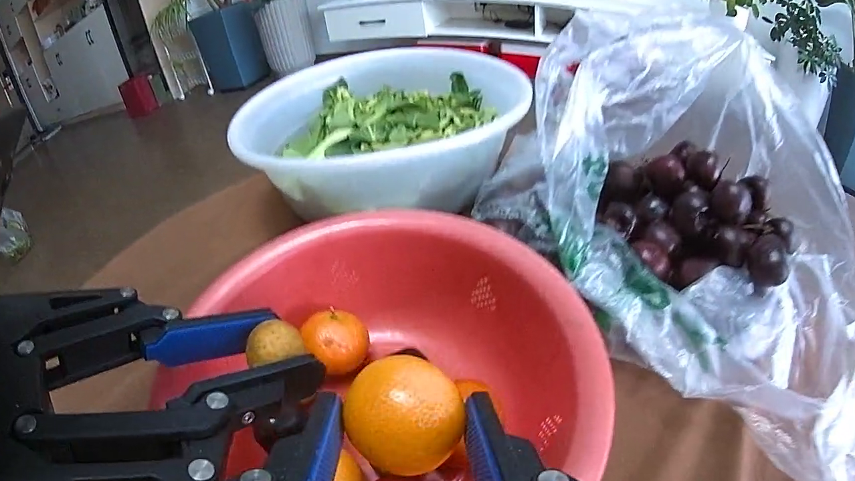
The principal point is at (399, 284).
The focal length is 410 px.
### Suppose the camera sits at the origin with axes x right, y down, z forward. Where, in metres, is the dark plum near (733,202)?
[0.198, -0.059, 0.182]

